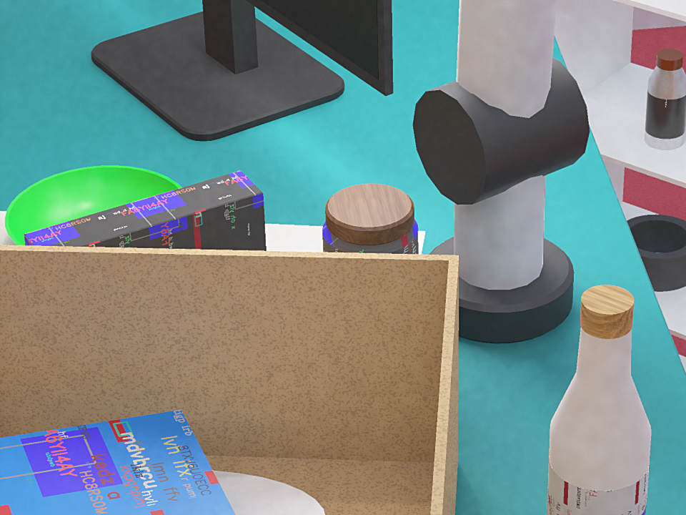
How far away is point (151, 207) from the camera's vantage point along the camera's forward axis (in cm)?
150.8

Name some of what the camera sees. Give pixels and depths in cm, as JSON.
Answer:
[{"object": "monitor", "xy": [249, 64], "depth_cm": 186.4}]

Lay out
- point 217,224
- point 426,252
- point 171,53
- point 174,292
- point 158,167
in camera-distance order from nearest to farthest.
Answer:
1. point 174,292
2. point 217,224
3. point 426,252
4. point 158,167
5. point 171,53

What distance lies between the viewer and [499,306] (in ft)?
4.874

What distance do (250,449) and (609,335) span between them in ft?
1.129

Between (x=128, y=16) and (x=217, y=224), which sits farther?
(x=128, y=16)

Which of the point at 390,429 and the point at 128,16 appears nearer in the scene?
the point at 390,429

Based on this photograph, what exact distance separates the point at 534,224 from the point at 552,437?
1.068 ft

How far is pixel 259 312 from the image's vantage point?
1.325 m

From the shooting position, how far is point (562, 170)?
171.7cm

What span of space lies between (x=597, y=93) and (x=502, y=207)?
1.026m

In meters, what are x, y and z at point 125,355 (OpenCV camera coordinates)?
(-0.148, 0.066, 1.354)

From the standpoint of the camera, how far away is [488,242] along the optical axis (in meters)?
1.481

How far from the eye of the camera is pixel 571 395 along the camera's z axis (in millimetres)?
1172

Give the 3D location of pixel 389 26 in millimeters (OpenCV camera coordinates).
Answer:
(37, -183, 1585)

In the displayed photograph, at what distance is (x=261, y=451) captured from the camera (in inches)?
54.69

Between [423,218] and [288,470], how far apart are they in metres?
0.347

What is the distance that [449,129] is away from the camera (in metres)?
1.434
